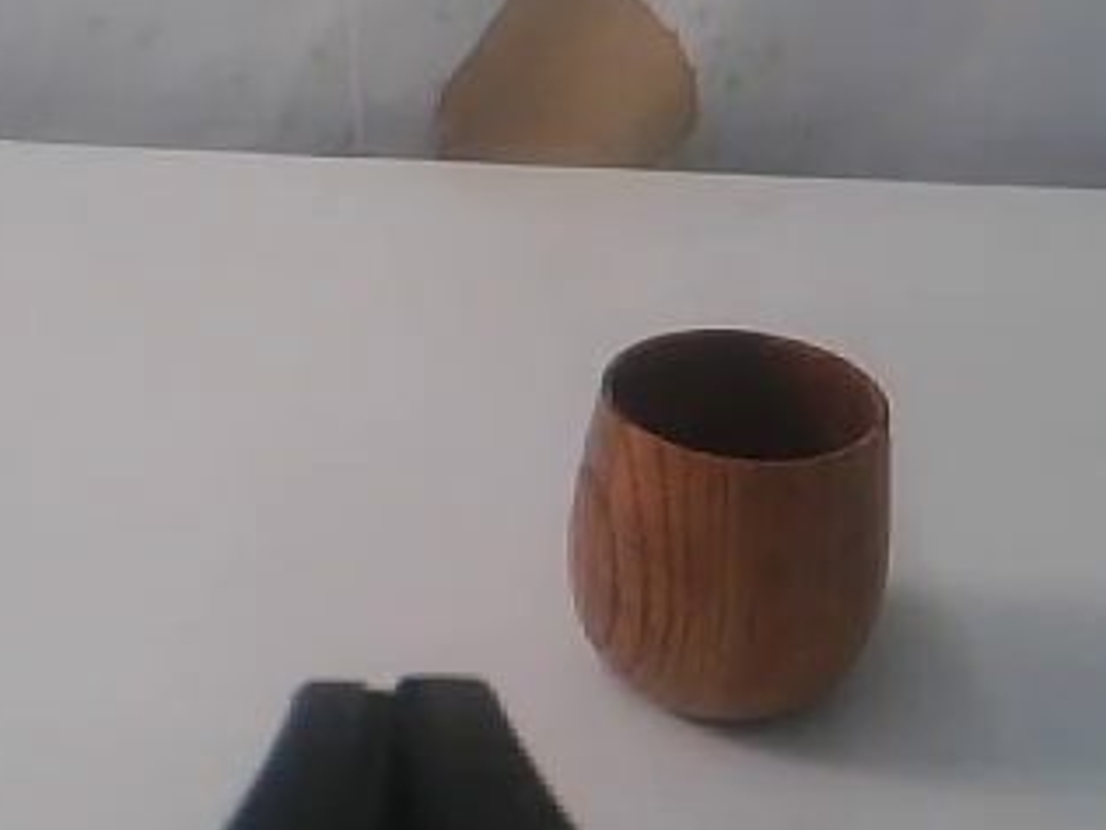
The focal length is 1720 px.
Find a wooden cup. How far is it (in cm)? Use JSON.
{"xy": [729, 520], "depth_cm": 38.1}
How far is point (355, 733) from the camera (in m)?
0.105
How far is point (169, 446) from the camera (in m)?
0.527
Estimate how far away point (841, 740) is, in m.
0.409
